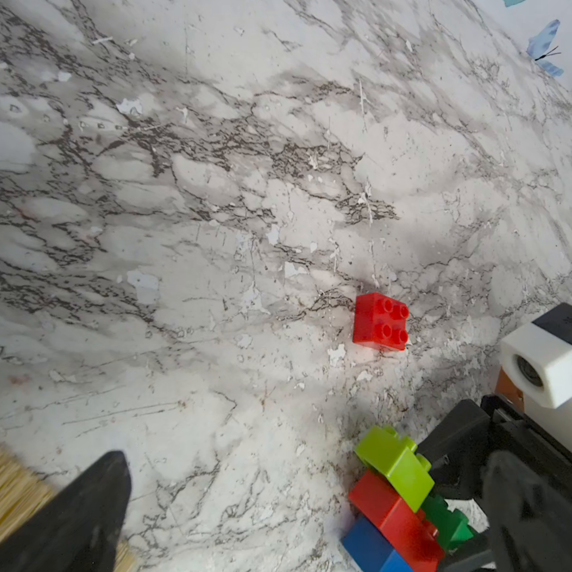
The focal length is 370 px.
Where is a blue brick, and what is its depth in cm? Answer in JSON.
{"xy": [371, 550], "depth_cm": 20.1}
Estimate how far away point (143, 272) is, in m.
0.182
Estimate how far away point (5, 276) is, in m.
0.151
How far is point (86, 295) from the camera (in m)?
0.166
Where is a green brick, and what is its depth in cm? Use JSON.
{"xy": [448, 522], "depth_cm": 21.2}
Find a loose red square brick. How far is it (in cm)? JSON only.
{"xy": [379, 321], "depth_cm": 24.1}
